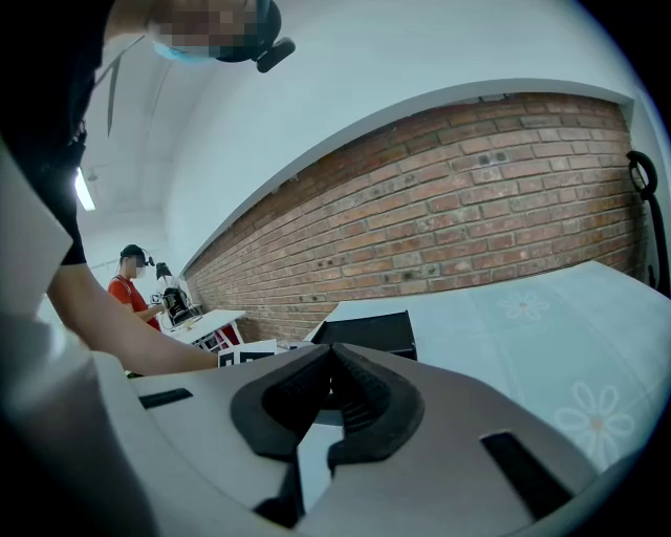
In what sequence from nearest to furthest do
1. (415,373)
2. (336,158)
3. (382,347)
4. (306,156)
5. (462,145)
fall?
(415,373) < (382,347) < (462,145) < (306,156) < (336,158)

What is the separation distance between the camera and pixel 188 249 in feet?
5.093

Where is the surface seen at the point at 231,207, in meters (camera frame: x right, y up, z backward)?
(-0.642, 0.363, -0.844)

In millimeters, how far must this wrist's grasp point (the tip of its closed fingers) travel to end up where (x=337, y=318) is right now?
546

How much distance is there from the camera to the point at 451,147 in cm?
40.1

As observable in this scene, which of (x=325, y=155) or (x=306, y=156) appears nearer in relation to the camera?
(x=306, y=156)

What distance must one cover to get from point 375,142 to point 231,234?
1209 millimetres

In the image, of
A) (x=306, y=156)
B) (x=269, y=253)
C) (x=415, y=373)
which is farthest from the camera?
(x=269, y=253)

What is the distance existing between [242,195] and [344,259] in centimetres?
66.4

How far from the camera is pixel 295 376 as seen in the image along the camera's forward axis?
0.211 ft

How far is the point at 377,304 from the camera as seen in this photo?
635 mm

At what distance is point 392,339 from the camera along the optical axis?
30.5 cm

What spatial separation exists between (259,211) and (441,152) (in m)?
0.986

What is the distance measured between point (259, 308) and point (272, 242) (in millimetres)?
605

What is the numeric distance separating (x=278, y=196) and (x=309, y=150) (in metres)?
0.371

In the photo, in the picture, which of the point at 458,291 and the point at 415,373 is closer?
the point at 415,373

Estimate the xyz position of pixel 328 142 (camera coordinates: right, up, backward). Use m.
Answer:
(-0.024, 0.459, -0.499)

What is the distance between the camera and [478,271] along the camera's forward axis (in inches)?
18.10

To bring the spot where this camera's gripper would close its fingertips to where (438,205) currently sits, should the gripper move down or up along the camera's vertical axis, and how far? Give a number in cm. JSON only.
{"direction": "up", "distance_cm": 26.8}

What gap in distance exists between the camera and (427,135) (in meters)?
0.425

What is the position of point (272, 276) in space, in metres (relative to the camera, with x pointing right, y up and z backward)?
(-0.416, -0.069, -1.002)

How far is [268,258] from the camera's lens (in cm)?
97.4

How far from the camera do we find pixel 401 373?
6.3cm

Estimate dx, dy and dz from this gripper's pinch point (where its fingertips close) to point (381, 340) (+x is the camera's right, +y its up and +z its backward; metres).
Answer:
(0.106, -0.107, -0.209)

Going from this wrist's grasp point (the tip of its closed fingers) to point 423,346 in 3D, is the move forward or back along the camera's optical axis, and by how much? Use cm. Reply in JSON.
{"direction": "forward", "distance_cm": 23.6}

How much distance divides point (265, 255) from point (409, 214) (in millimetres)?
861

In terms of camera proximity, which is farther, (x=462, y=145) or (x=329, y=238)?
(x=329, y=238)
